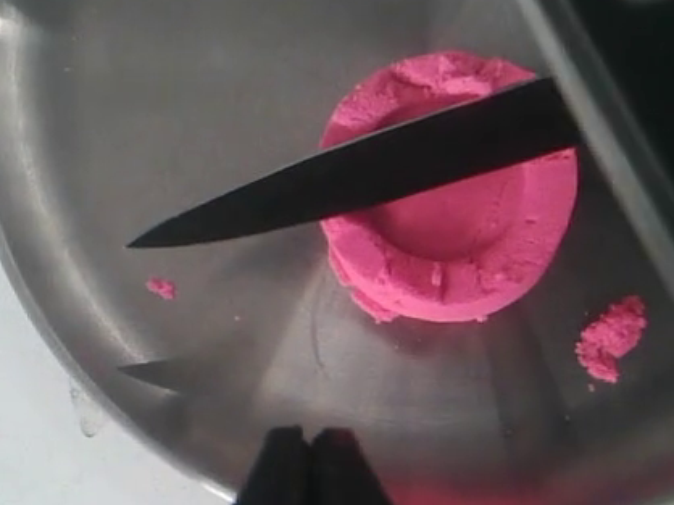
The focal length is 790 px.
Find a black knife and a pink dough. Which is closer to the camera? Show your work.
Black knife: pixel (291, 197), depth ≈ 16.5 cm
Pink dough: pixel (610, 339), depth ≈ 20.1 cm
Compare the depths: 16.5 < 20.1
Answer: black knife
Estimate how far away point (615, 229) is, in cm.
20.5
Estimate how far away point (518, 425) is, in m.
0.204
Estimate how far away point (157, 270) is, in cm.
22.9
